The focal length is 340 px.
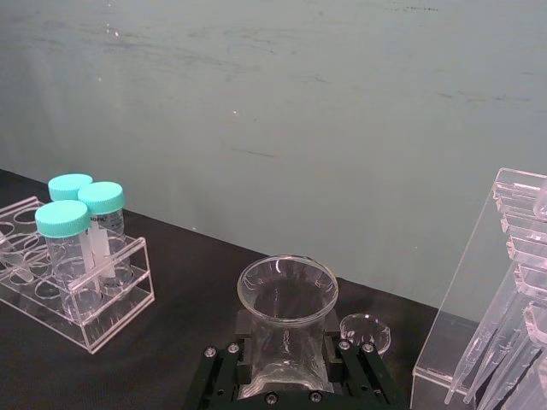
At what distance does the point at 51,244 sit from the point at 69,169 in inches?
39.58

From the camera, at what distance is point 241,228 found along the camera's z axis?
904mm

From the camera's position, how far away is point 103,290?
11.24 inches

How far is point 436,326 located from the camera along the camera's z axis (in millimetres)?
265

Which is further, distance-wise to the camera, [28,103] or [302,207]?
[28,103]

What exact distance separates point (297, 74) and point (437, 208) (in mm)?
376

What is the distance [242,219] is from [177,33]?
457 millimetres

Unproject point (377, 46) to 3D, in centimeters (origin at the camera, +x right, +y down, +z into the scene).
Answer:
(17.9, -27.2, 56.9)

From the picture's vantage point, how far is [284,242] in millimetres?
866

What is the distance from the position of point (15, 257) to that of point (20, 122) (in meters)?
1.023

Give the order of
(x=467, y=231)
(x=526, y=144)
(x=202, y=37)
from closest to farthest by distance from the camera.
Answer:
(x=526, y=144) < (x=467, y=231) < (x=202, y=37)

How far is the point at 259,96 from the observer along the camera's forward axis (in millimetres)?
705

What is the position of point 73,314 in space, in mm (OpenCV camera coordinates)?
(-165, 90, 276)

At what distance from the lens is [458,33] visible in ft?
1.680

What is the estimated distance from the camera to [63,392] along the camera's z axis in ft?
0.822

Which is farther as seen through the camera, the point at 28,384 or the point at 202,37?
the point at 202,37

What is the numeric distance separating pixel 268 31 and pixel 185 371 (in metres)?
0.597

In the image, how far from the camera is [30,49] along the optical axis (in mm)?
916

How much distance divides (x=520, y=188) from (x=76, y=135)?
1.114 m

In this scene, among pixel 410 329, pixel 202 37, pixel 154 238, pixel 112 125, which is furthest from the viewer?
pixel 112 125

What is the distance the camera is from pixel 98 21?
2.584 feet

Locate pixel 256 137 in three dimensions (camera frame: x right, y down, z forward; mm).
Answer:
(-34, -154, 753)

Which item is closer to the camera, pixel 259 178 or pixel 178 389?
pixel 178 389
